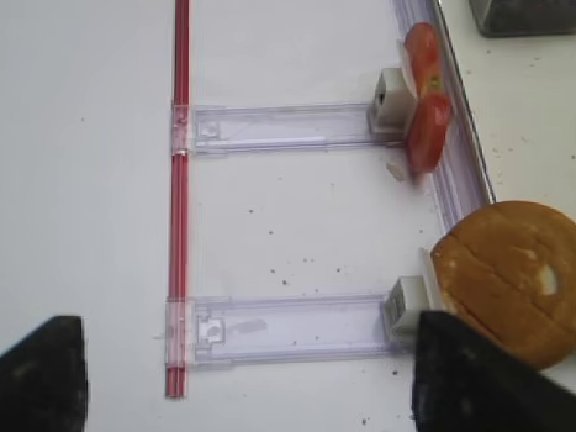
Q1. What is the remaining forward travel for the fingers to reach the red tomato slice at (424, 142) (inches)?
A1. 9.3 in

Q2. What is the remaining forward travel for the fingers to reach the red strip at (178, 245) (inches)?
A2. 9.1 in

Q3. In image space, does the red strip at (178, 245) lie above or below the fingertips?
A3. Above

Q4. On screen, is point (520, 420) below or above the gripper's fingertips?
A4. Below

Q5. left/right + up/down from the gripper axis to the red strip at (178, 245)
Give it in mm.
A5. Left 40 mm / down 80 mm

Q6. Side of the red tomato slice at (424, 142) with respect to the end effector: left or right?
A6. Right

